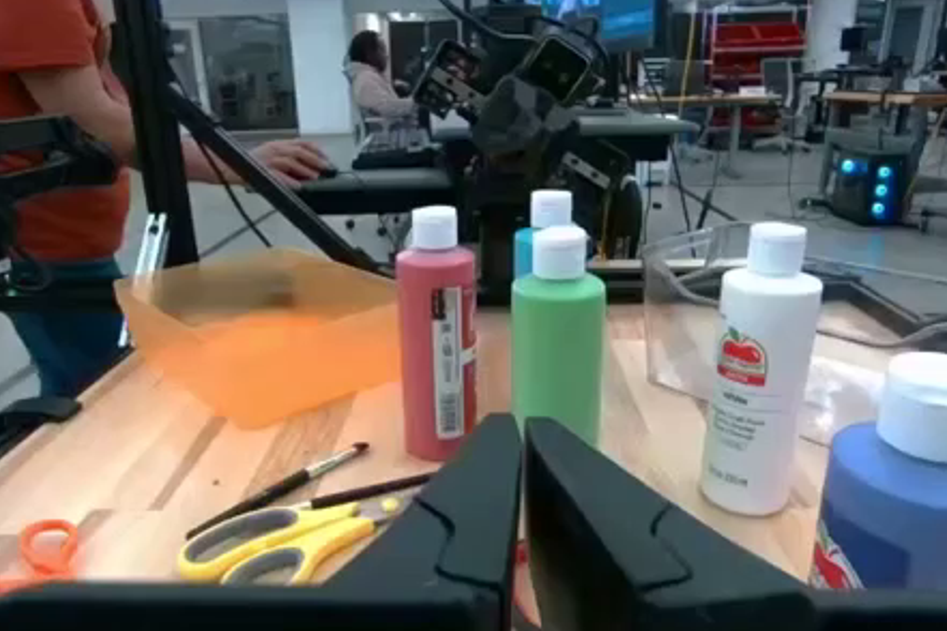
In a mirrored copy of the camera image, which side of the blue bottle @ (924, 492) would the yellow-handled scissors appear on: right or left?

right

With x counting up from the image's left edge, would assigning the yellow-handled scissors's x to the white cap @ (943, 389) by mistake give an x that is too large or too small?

too small

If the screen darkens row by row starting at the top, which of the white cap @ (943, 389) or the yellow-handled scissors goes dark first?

the white cap

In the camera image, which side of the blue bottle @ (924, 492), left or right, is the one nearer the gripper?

left

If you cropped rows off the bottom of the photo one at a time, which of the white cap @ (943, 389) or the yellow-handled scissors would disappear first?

the yellow-handled scissors

